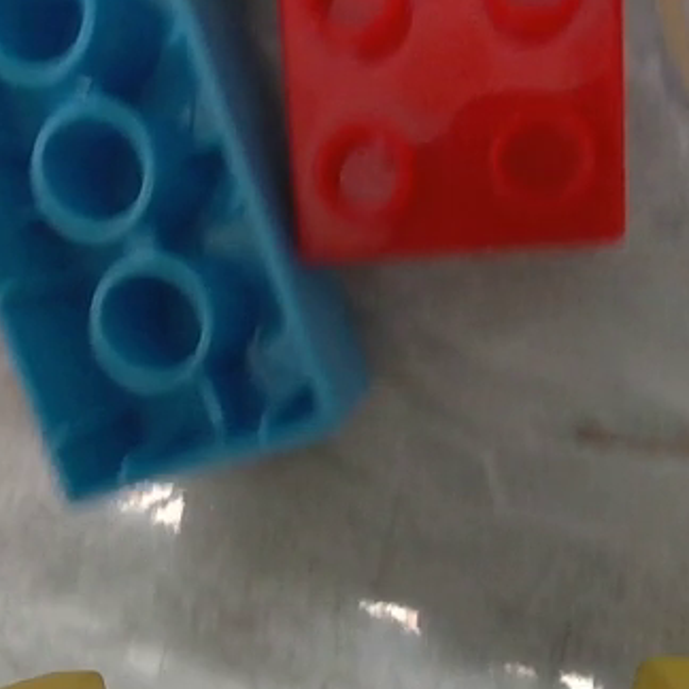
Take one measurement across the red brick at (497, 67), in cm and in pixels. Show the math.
Real size ≈ 3.2 cm
Endpoints: (284, 71), (624, 66)
Size in pixels = √((624 − 284)² + (71 − 66)²) = 340 px
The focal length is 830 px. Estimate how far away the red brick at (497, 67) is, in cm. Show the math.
Distance = focal length × real size / size in pixels = 830 × 3.2 / 340 = 7.8 cm
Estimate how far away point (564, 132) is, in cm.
7.6
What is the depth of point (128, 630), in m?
0.117
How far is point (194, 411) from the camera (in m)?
0.091
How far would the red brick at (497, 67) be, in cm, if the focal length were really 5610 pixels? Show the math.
Distance = focal length × real size / size in pixels = 5610 × 3.2 / 340 = 52.8 cm
